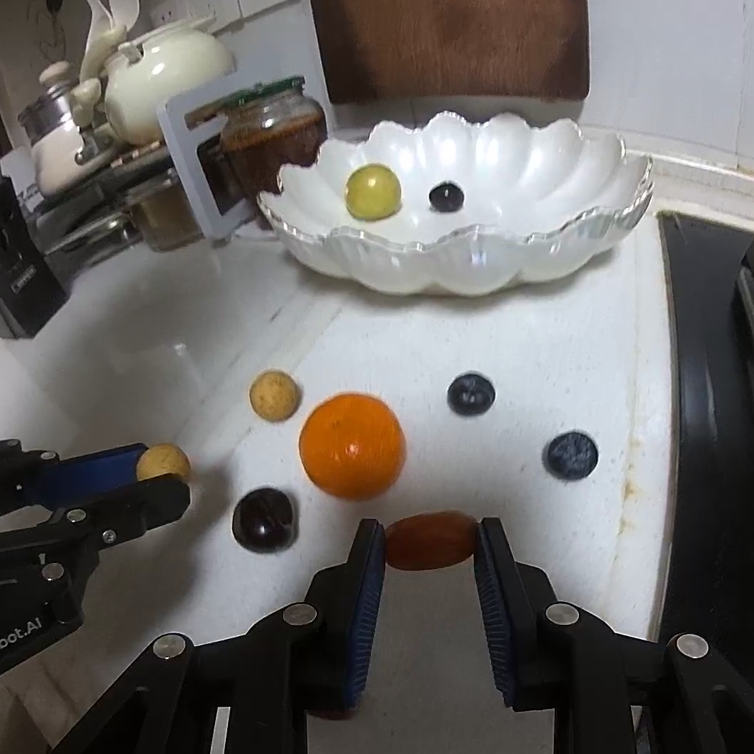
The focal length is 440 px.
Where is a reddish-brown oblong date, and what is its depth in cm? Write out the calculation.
Position in the image: (428, 539)
Opposite edges: (428, 513), (434, 569)
Size in the image = √((434 - 428)² + (569 - 513)²) = 56 px
True size ≈ 1.6 cm
Distance from the camera = focal length · true size / size in the image = 440 · 1.6 / 56 = 12.6 cm
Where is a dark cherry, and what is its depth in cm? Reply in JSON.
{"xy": [264, 519], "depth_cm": 16.3}
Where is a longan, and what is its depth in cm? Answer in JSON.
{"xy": [166, 462], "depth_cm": 14.5}
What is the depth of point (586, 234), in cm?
20.4
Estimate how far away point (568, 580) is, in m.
0.152
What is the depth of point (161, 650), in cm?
6.0
